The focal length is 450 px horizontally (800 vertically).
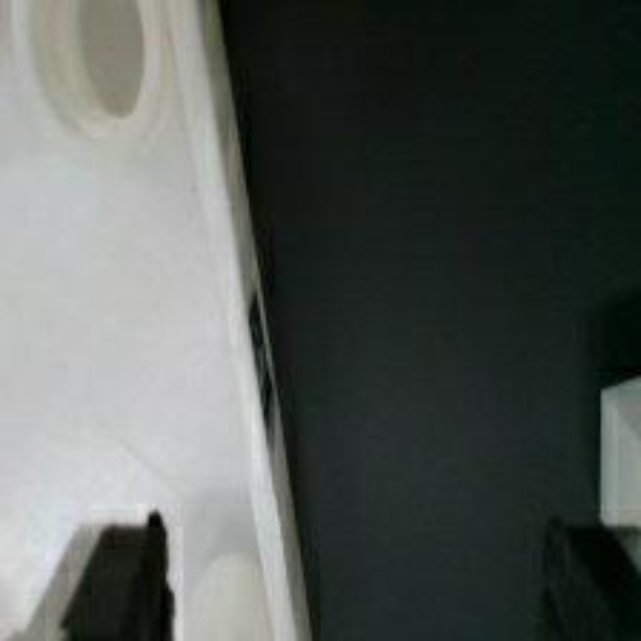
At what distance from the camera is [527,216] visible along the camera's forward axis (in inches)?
5.75

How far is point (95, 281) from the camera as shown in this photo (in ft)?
0.46

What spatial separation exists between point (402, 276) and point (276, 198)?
0.04 meters

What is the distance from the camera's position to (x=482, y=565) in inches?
6.72

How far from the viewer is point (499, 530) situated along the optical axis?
168 mm

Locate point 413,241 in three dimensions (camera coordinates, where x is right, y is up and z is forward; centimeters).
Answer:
(2.9, 1.3, 14.6)

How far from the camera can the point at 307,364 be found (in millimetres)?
152

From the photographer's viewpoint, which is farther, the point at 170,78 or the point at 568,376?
the point at 568,376

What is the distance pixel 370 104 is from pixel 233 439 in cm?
7.6

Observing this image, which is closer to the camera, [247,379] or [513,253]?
[247,379]

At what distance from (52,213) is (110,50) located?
0.03 meters

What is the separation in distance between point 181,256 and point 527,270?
11.2cm

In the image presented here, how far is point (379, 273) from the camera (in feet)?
0.48

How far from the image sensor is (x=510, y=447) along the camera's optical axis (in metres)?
0.16

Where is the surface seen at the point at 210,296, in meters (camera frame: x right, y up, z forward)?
(-0.036, 0.003, 0.143)

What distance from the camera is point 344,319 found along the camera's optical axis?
0.15 meters

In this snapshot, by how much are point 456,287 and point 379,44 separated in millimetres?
51

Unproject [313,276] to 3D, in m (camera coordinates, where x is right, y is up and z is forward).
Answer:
(-0.004, 0.007, 0.146)

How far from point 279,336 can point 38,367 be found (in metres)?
0.07

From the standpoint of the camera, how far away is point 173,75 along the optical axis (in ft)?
0.43
